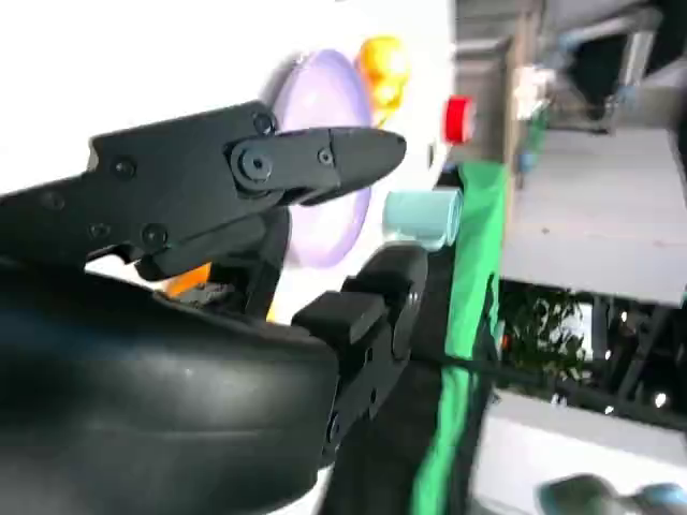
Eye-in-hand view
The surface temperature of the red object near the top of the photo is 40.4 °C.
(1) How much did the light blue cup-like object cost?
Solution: I can't tell its price from the photo.
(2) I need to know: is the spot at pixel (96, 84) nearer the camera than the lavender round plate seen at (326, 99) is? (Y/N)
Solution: Y
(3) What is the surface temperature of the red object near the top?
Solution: 40.4 °C
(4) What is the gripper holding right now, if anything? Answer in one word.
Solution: Nothing
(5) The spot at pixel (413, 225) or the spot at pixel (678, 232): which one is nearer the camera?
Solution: The spot at pixel (413, 225)
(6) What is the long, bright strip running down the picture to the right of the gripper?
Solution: A green strip, possibly fabric
